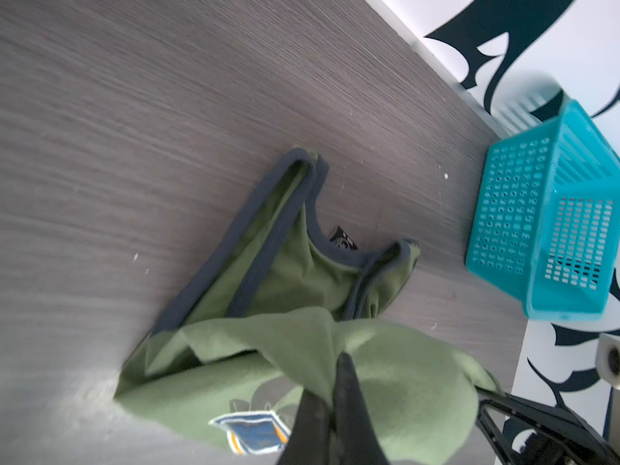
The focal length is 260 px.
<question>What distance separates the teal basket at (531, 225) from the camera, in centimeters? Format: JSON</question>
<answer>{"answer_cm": 31.1}</answer>
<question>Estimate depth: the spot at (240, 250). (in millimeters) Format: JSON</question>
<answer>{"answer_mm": 236}</answer>
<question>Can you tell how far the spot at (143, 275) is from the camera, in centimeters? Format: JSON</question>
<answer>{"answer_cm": 20.5}</answer>
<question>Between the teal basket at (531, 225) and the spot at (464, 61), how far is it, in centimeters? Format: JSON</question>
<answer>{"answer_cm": 22.3}</answer>
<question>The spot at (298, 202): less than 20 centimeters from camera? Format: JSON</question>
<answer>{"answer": false}</answer>
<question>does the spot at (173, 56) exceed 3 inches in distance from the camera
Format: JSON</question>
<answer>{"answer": true}</answer>
